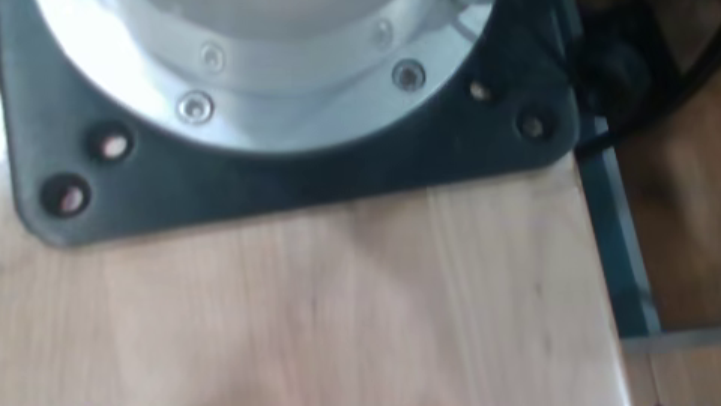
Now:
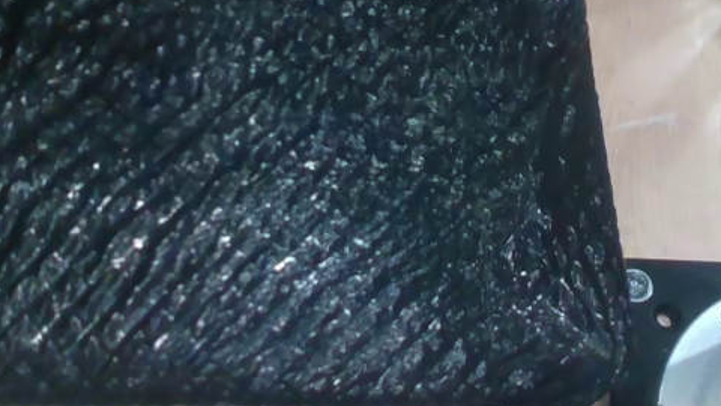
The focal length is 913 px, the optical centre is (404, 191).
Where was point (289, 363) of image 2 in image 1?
out of view
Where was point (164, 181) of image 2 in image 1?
out of view
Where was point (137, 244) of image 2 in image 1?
out of view
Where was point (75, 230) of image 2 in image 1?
out of view
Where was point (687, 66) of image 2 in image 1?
out of view
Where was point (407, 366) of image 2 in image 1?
out of view
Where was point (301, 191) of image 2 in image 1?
out of view
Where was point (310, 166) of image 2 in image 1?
out of view
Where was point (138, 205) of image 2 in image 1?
out of view
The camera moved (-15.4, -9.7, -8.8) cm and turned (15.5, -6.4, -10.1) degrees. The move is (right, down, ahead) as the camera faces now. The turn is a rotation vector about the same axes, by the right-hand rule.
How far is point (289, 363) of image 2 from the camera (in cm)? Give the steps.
In image 1: out of view, so can't triangulate
Depth: about 25.3 cm
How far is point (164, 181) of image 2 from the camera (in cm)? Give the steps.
In image 1: out of view, so can't triangulate
Depth: about 27.3 cm
